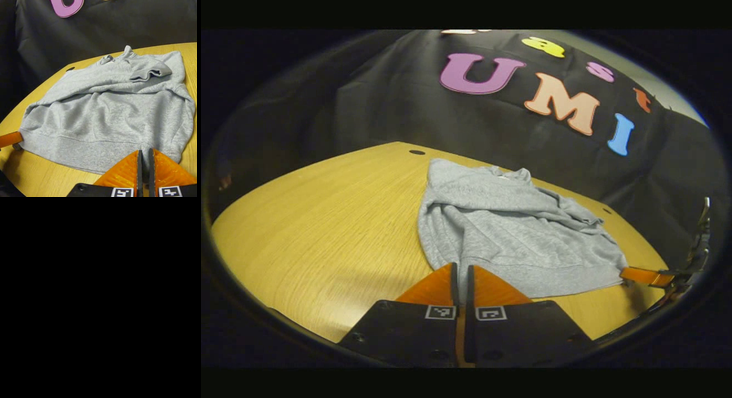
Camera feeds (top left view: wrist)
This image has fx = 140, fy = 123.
The depth at the spot at pixel (x=159, y=63) is 272 millimetres.
The grey cotton sweatshirt @ (x=111, y=112) appears at a camera distance of 240 millimetres.
Between the spot at pixel (x=32, y=84) and the spot at pixel (x=155, y=83), the one more in the foreground is the spot at pixel (x=155, y=83).
In the real scene, the spot at pixel (x=159, y=63) and the grey cotton sweatshirt @ (x=111, y=112) are separated by 169 millimetres, point to point.
In the real scene, the spot at pixel (x=139, y=11) and the spot at pixel (x=126, y=130) are separated by 620 millimetres, point to point.
The depth of the spot at pixel (x=89, y=51) is 757 millimetres.
Straight-line distance, the spot at pixel (x=32, y=84) to the spot at pixel (x=155, y=83): 1071 millimetres.
